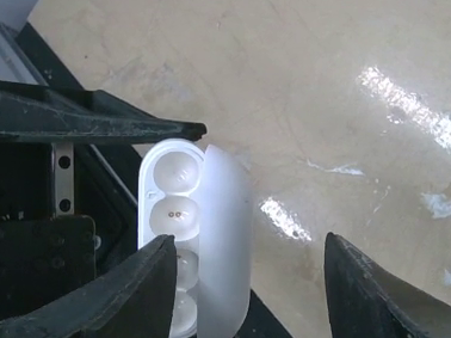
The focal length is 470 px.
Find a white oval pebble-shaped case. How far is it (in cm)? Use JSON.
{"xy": [193, 192], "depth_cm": 14.6}
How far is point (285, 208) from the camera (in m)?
0.368
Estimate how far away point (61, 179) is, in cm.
21.3
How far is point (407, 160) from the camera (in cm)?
32.8
